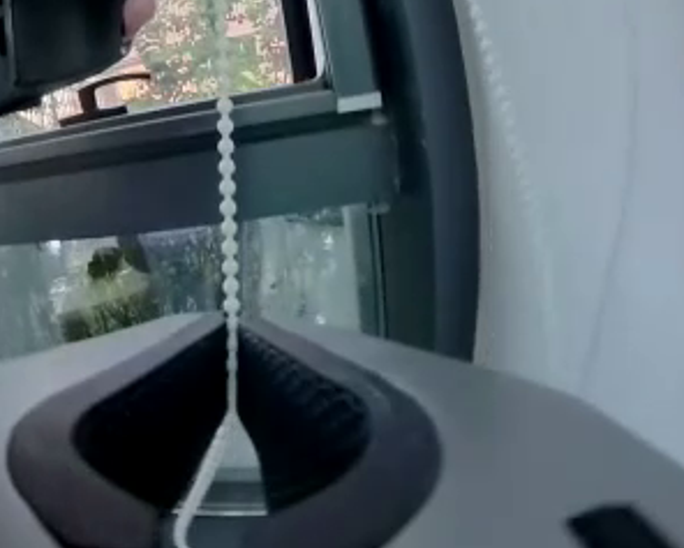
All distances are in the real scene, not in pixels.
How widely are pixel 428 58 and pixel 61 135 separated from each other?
281mm

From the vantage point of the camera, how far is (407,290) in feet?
1.067

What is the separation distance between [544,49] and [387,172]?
150 millimetres

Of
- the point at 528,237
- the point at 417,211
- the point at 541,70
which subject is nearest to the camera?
the point at 541,70

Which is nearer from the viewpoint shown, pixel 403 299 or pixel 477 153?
pixel 477 153

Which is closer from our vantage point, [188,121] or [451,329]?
[188,121]

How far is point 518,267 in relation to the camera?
220mm

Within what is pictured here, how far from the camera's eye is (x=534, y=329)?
218 mm

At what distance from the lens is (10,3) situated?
0.194 ft

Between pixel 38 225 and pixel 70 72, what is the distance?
22.4 cm

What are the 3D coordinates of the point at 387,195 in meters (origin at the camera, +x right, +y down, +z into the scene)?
(0.037, -0.060, 0.281)

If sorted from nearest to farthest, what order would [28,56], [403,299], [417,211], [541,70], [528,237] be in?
[28,56]
[541,70]
[528,237]
[417,211]
[403,299]

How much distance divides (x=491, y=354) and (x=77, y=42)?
313mm

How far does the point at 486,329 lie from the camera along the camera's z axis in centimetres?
27.5

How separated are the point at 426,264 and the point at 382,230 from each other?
0.330ft

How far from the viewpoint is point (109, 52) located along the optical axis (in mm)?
90

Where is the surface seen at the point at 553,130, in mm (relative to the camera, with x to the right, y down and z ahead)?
(105, -59, 156)

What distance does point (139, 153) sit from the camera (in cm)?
22.1

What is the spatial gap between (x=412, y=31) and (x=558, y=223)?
0.135 metres

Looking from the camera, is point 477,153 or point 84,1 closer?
point 84,1

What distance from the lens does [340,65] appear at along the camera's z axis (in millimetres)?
214

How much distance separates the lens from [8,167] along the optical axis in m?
0.196

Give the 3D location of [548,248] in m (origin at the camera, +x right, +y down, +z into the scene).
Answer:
(0.110, -0.007, 0.188)
